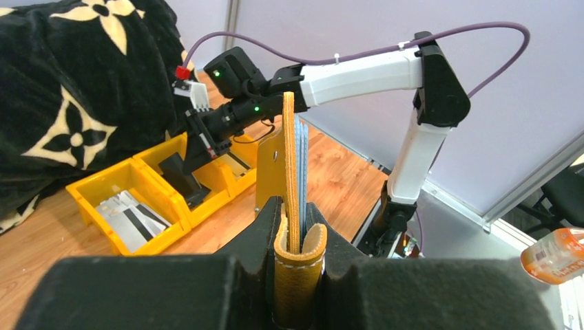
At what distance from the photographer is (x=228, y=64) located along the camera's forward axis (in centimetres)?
46.2

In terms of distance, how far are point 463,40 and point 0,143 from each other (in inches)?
35.49

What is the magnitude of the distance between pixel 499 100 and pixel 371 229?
1.456ft

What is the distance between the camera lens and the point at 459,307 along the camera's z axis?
0.101ft

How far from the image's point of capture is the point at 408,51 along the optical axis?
42.4 cm

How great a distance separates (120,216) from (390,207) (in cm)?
52.8

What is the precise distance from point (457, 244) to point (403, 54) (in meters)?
0.572

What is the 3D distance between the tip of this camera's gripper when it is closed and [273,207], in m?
0.025

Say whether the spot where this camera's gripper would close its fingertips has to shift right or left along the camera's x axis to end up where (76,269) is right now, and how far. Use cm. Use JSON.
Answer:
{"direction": "left", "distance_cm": 2.5}

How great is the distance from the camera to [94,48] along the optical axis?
0.517 meters

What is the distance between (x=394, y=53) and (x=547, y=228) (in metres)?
2.505

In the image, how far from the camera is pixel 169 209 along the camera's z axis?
553 mm

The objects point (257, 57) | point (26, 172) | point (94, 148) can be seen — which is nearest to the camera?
point (26, 172)

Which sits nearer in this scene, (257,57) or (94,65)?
(94,65)

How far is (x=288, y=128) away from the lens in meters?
0.105

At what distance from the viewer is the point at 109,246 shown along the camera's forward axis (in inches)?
20.61

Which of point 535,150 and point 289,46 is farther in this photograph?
point 289,46

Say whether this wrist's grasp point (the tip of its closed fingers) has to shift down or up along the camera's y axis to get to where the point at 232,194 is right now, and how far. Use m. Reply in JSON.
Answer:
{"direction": "down", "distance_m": 0.039}

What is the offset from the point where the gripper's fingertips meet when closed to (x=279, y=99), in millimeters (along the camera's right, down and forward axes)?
(-28, -126, 316)

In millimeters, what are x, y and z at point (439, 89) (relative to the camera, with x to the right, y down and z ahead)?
(201, -111, 419)

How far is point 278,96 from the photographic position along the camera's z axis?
46.4cm

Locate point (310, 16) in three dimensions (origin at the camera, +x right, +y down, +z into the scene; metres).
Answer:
(0.038, -0.446, 0.866)

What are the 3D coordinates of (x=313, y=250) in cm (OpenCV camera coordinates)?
(0.4, 2.3, 8.4)

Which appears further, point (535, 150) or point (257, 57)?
point (257, 57)

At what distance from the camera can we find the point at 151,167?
2.038ft

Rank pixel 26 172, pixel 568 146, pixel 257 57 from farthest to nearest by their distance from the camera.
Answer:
pixel 257 57 → pixel 568 146 → pixel 26 172

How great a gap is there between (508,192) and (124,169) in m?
0.944
